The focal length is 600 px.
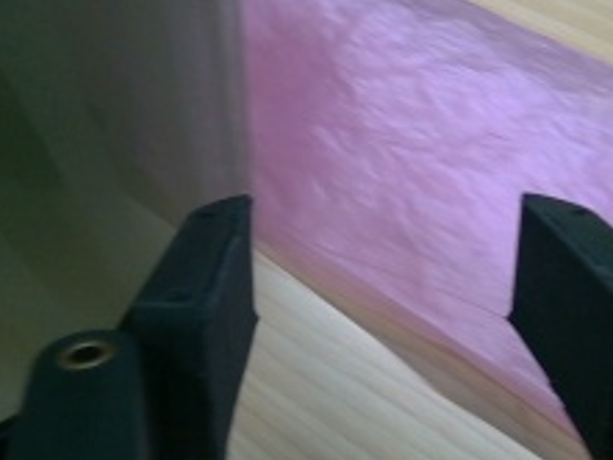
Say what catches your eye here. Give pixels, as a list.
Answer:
- bag (525, 184)

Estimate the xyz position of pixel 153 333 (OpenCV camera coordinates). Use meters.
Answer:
(-0.018, 0.012, 0.072)

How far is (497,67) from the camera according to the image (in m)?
0.230

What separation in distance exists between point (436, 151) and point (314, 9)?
9.3 cm

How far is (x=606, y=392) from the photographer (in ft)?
0.241

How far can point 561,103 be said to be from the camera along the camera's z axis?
0.217 metres

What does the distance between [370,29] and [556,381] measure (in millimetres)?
192

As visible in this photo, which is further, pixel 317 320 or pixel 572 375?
pixel 317 320

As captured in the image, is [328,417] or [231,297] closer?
[231,297]

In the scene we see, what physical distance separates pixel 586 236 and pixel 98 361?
66 mm

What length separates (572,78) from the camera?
8.80 inches

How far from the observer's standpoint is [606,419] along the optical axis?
7.4 centimetres

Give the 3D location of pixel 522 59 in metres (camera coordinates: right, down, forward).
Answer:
(0.086, -0.068, 0.232)

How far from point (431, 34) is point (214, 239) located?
0.609 ft

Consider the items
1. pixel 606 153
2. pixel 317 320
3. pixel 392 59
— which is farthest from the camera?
pixel 392 59

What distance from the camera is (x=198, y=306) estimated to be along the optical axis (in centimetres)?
7.1

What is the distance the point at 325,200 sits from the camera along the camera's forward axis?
0.651 feet

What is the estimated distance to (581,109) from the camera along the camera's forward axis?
0.704 feet
